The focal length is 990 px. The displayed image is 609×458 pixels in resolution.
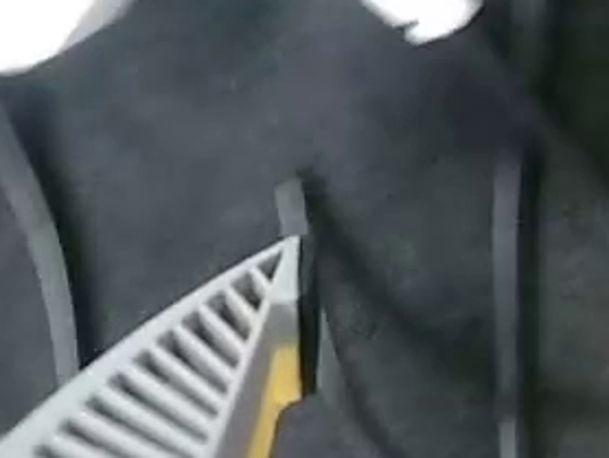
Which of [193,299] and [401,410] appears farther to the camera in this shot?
[401,410]

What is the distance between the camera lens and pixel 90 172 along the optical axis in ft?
0.515

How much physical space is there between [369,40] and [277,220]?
0.104 feet

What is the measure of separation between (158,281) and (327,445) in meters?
0.038

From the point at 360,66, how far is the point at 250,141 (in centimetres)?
2.1

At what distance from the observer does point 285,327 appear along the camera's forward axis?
0.114m

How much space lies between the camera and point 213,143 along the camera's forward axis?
5.94 inches

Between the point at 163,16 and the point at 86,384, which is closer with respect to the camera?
the point at 86,384

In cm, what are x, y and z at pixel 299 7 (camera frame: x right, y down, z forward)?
(-0.1, -3.2, 14.1)

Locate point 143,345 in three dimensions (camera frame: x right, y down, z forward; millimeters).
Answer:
(-17, 12, 106)

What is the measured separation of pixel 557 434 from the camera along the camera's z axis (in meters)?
0.155

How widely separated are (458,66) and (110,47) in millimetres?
52

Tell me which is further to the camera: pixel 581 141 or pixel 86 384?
pixel 581 141

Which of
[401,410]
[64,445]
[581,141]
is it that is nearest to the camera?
[64,445]

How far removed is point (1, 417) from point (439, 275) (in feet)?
0.262

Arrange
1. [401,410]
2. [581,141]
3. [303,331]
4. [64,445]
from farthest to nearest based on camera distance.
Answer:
[401,410]
[581,141]
[303,331]
[64,445]

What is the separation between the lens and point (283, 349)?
11.4cm

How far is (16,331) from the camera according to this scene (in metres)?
0.170

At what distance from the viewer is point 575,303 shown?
0.147 meters

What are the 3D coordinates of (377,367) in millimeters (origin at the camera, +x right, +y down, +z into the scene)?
(11, 21, 158)

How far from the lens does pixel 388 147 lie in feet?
0.476

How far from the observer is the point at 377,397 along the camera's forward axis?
6.29 inches

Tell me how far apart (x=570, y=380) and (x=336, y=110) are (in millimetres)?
54
